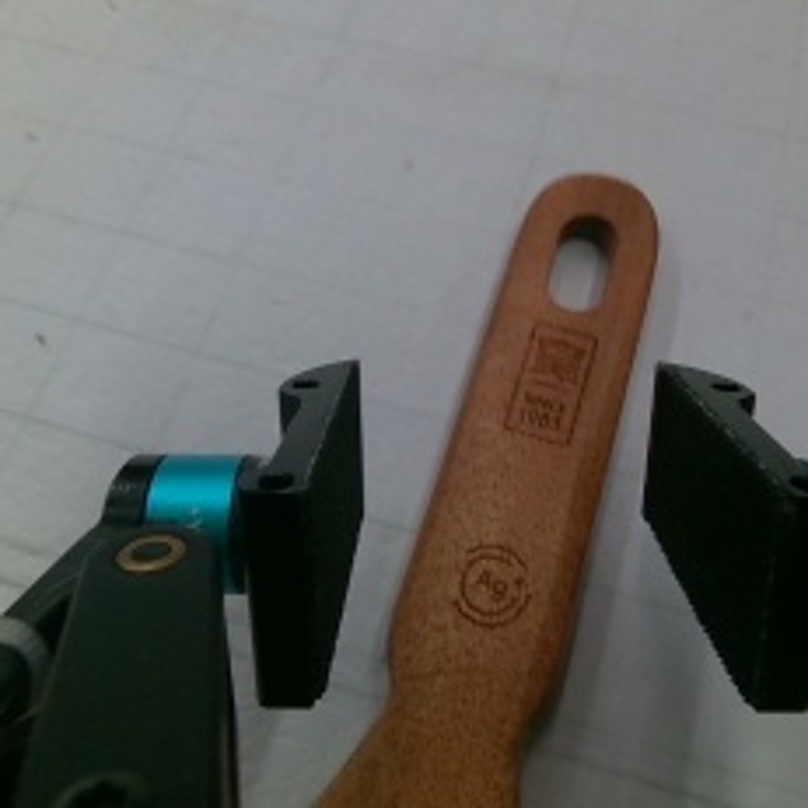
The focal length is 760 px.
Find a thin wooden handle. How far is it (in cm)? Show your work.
Location: (487, 603)
Opposite edges: (437, 480), (589, 533)
Span in the image = √((589 - 437)² + (533 - 480)²) = 161 px
Actual span ≈ 2.5 cm
Depth = focal length · actual span / span in the image = 760 · 2.5 / 161 = 11.8 cm
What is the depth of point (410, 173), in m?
0.151
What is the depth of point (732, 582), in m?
0.078
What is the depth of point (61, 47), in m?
0.164
